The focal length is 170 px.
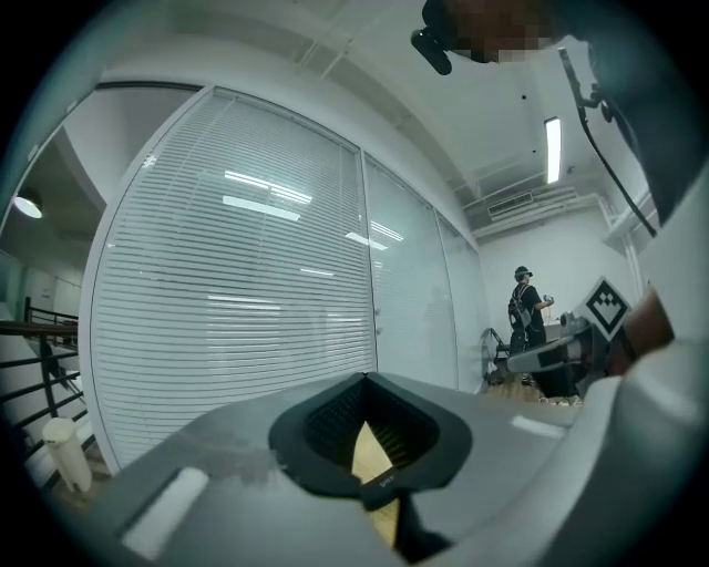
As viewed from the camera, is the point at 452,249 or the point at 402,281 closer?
the point at 402,281

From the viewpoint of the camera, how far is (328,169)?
85.0cm

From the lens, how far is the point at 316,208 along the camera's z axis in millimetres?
754

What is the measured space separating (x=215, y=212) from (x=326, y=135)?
2.948 feet

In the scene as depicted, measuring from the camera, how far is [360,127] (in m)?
1.165

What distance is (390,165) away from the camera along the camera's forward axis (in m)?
1.316

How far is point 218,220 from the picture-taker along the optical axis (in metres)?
0.477

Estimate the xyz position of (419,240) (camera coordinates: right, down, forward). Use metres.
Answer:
(0.537, -0.367, 1.354)

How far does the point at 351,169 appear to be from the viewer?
977 millimetres

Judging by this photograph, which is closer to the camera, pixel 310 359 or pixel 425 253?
pixel 310 359

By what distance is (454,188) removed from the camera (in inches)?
105.36

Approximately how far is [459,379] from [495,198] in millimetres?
3476

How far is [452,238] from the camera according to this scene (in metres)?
2.018

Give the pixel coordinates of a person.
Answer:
(523, 311)

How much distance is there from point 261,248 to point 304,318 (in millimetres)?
311

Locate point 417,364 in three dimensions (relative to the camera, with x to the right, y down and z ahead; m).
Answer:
(0.408, 0.548, 1.025)

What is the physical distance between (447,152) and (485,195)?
4.753 ft

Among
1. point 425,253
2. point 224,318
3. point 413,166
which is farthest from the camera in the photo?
point 413,166
